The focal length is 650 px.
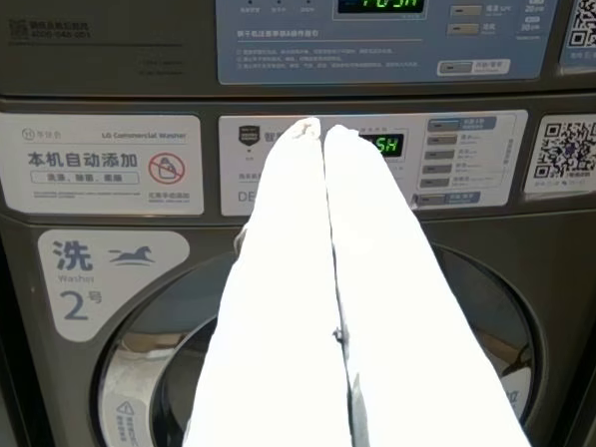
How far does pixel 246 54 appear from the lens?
53.5 cm

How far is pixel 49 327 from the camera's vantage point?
69.7 centimetres

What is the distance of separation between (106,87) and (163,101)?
0.160 ft

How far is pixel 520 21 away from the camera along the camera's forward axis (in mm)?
548

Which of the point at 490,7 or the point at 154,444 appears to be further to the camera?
the point at 154,444

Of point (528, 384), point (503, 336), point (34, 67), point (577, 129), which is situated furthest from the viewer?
point (528, 384)

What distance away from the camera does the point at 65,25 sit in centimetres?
50.9

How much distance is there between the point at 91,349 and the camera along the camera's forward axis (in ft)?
2.356

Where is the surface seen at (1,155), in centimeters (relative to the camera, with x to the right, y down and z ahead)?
(-26.9, -6.2, 57.9)

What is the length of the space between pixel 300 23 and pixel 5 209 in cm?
33.1

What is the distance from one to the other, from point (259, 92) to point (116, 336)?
32.8cm

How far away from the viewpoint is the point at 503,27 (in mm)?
548

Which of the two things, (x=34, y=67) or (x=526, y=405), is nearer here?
(x=34, y=67)

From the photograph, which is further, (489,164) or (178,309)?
(178,309)

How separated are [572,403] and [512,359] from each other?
0.179m

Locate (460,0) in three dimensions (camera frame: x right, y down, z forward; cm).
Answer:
(13.1, -18.0, 53.0)

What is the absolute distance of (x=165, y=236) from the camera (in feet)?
2.081

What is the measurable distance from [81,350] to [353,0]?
0.469 metres

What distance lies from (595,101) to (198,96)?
360 millimetres

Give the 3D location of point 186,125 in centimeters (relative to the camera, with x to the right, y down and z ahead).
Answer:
(-9.8, -8.6, 56.9)

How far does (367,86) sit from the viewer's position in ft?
1.849

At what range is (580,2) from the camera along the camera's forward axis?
55.0cm

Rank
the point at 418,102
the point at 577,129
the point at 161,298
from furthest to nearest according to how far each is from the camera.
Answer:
the point at 161,298 → the point at 577,129 → the point at 418,102
